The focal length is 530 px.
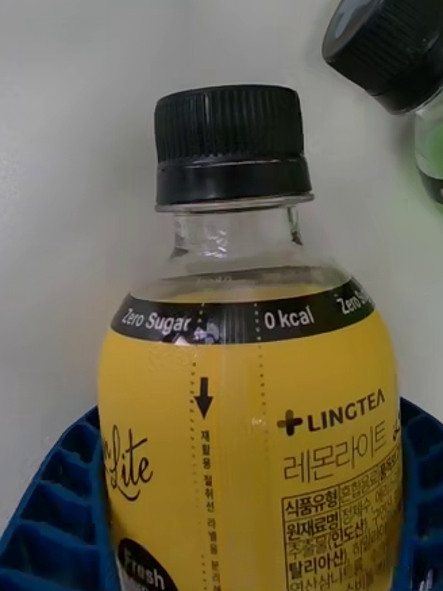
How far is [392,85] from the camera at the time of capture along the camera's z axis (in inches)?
4.43

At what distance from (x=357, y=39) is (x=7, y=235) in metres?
0.094

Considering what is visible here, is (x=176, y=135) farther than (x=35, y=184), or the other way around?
(x=35, y=184)

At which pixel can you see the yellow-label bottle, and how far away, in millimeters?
(250, 459), 100 millimeters

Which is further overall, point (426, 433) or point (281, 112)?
point (426, 433)

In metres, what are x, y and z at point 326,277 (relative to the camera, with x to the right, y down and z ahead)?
(0.022, -0.004, 0.112)

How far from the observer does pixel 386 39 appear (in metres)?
0.105

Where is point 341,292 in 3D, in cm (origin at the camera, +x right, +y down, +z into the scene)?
(2.5, -0.1, 11.1)

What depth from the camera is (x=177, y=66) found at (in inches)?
5.24

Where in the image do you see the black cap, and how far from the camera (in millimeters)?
(231, 141), 106 millimeters

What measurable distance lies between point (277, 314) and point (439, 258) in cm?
8.6

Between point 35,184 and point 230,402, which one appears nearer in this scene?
point 230,402

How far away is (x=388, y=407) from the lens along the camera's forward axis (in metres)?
0.111

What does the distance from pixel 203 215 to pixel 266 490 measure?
55 millimetres

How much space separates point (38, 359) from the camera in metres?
0.139

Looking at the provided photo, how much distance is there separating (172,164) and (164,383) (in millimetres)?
45

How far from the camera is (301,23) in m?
0.139

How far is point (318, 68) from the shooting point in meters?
0.142

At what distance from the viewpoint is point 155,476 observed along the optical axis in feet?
0.349
